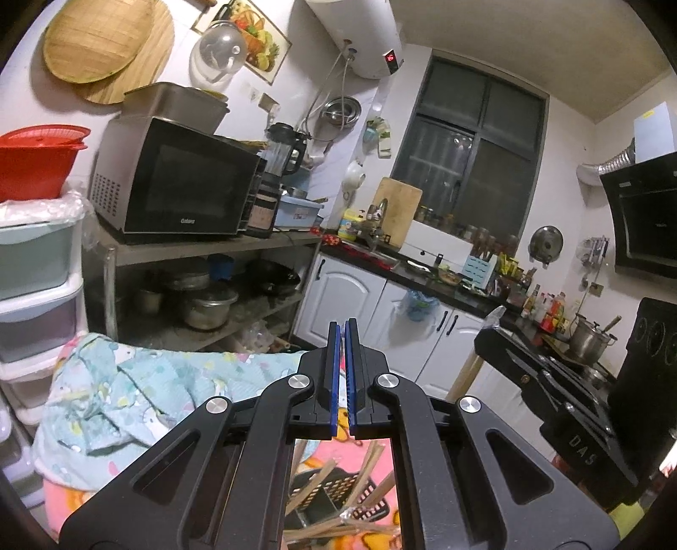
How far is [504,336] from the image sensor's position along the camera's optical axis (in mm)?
124

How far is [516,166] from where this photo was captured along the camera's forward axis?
164.3 cm

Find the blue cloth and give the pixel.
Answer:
(127, 393)

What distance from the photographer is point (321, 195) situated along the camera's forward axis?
173.6cm

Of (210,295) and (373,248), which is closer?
(210,295)

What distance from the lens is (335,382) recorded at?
0.259ft

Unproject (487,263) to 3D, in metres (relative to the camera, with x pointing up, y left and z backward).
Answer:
(0.044, -1.105, -1.710)

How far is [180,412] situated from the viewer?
1.055 feet

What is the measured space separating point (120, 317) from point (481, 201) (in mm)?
2293

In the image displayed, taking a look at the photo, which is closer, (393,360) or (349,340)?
(349,340)

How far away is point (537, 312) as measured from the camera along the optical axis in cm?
145.4

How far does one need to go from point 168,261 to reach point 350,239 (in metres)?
1.326

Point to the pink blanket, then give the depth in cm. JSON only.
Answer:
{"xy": [325, 447], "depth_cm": 42.1}

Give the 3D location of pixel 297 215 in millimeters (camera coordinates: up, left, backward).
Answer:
(260, 198, -1247)

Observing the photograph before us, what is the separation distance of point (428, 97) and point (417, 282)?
1671 mm

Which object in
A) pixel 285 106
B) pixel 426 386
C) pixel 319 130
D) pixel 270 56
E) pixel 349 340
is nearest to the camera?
pixel 349 340

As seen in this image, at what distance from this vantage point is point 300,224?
1320 mm

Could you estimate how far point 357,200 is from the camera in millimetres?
1970

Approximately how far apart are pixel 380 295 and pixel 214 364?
3.453ft
